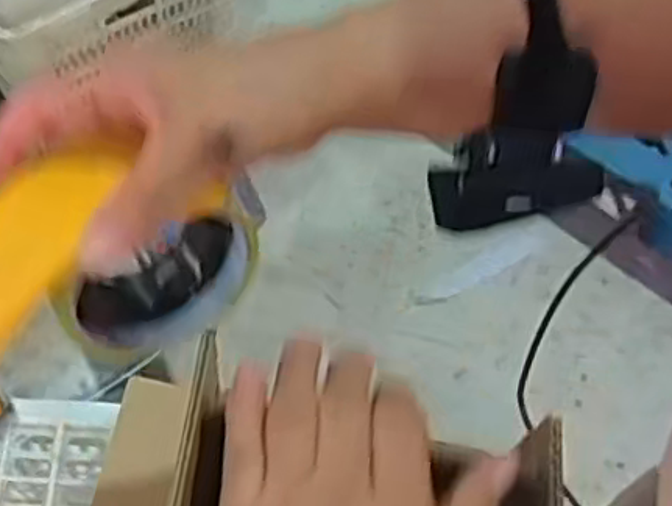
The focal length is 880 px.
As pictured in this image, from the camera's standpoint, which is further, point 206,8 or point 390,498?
point 206,8

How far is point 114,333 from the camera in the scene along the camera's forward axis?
0.378m

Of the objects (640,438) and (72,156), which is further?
(640,438)

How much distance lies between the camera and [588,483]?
1290 mm

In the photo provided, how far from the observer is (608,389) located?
135.0 cm

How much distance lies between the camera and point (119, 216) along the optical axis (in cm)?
30.1

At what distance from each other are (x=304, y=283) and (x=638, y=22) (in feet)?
3.639

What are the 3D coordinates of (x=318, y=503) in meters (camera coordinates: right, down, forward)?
(-0.006, 0.083, 0.294)

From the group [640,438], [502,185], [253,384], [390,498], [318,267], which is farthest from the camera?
[318,267]

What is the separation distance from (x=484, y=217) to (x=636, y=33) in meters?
0.093

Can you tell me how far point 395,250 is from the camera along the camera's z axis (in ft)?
4.708

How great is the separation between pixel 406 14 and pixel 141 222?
0.131m

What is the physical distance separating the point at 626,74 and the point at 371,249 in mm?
1095

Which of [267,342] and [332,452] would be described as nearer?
[332,452]

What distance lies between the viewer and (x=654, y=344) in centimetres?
148.9

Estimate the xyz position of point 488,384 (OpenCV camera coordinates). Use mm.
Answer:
(226, 196, 1337)

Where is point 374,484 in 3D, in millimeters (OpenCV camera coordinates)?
(13, 79, 302)

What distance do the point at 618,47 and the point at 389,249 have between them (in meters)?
1.098

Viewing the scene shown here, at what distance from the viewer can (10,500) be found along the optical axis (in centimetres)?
64.9

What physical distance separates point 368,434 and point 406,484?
0.022 m

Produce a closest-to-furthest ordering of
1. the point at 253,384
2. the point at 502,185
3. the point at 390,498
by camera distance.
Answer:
the point at 390,498, the point at 253,384, the point at 502,185

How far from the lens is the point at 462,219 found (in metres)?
0.382

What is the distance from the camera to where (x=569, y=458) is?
1.296 metres
